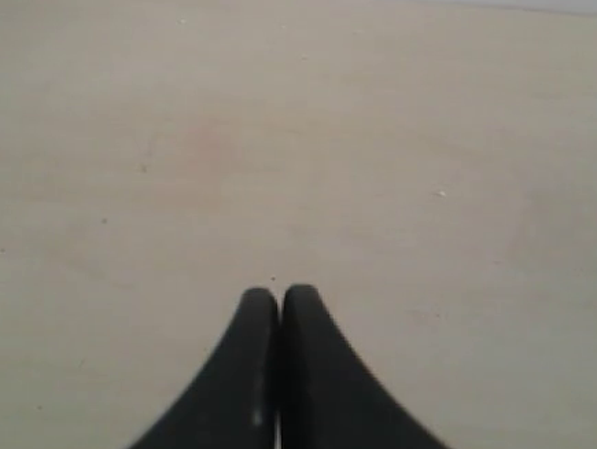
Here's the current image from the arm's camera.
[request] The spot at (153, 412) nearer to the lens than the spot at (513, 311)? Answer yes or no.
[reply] yes
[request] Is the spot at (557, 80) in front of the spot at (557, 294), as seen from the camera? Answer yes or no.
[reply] no
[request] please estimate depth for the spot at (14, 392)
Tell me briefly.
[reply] I'd estimate 0.308 metres.
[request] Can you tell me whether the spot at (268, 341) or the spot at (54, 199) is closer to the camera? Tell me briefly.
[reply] The spot at (268, 341) is in front.
